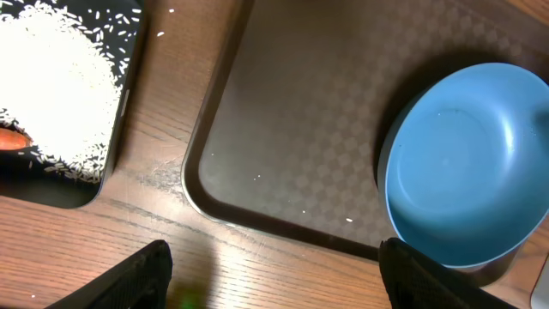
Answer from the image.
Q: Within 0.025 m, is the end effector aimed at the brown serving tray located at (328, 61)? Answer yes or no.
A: No
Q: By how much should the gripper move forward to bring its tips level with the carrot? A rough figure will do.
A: 0.14 m
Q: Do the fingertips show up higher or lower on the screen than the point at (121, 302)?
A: Higher
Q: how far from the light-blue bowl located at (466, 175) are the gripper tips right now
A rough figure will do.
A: 0.32 m
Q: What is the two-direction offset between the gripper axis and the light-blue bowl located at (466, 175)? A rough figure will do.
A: 0.22 m to the right and 0.09 m down
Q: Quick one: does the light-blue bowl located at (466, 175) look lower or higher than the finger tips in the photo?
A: Higher
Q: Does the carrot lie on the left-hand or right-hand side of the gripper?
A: Left
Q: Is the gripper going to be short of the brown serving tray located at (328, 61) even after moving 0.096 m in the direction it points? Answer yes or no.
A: Yes
